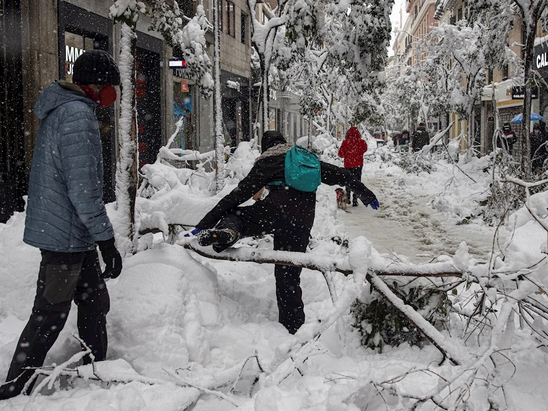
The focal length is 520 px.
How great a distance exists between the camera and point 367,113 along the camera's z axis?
14.7 meters

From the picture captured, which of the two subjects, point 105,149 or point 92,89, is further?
point 105,149

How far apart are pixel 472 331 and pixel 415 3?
69470 millimetres

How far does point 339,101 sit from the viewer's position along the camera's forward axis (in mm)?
23785

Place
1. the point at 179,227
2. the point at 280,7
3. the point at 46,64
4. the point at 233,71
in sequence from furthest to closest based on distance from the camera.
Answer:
1. the point at 233,71
2. the point at 280,7
3. the point at 46,64
4. the point at 179,227

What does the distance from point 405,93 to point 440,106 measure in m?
9.81

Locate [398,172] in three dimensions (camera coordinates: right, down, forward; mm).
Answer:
(5045, -1332, 20770)

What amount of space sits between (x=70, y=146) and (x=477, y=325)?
106 inches

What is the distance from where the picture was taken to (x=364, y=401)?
262 cm

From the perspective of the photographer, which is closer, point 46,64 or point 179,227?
point 179,227

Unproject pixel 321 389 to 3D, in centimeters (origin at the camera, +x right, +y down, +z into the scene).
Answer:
(24, 91, 256)

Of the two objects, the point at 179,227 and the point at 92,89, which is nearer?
the point at 92,89

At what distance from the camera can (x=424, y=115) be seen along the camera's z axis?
2747 cm

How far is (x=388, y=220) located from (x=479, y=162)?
14.0 ft

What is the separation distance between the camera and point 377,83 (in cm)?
1032

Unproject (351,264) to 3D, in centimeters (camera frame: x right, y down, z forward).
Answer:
(48, 37, 319)

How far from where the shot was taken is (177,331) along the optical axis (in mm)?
3329

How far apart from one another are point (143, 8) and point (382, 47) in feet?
20.7

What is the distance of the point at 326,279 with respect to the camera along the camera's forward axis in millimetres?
3615

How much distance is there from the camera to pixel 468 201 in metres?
11.0

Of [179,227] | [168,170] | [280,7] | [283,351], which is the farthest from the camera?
[280,7]

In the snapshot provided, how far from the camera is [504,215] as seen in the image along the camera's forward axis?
255 cm

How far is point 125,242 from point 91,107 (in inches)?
53.8
